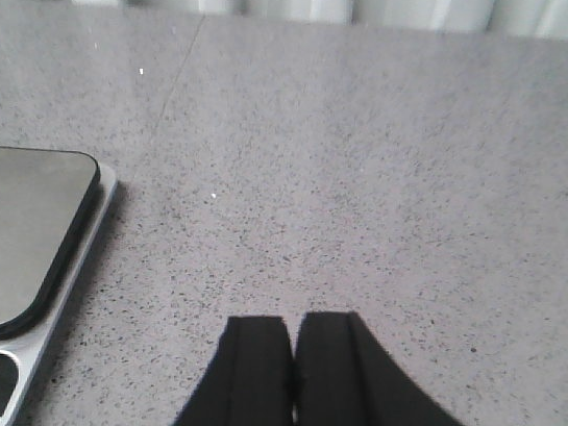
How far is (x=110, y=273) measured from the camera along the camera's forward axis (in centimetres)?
32.7

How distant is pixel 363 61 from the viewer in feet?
1.763

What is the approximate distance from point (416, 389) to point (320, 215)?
0.293 m

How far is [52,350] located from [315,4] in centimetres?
46.6

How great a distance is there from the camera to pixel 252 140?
0.434 meters

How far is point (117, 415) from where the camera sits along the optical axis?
26.3cm

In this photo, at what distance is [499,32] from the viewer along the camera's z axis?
59.6 cm

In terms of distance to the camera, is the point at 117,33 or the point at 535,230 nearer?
the point at 535,230

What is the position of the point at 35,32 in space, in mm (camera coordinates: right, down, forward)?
(-263, -191, 549)

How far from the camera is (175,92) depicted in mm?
482

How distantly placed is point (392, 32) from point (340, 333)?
0.548 meters

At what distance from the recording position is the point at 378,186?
397mm

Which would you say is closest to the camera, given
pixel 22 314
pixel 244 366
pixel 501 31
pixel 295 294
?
pixel 244 366

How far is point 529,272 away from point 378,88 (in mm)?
237

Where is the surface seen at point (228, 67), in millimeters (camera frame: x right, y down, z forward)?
(-56, -147, 519)

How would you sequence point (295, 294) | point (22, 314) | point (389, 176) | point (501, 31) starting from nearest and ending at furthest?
point (22, 314) → point (295, 294) → point (389, 176) → point (501, 31)

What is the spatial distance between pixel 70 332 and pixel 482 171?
0.323 meters

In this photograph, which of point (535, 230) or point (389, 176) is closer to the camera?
point (535, 230)

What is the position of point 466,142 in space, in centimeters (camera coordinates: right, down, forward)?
(15.7, -6.1, 44.4)

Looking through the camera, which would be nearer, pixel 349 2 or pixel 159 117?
pixel 159 117

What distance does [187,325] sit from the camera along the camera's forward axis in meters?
0.302

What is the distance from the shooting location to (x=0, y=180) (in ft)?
1.080
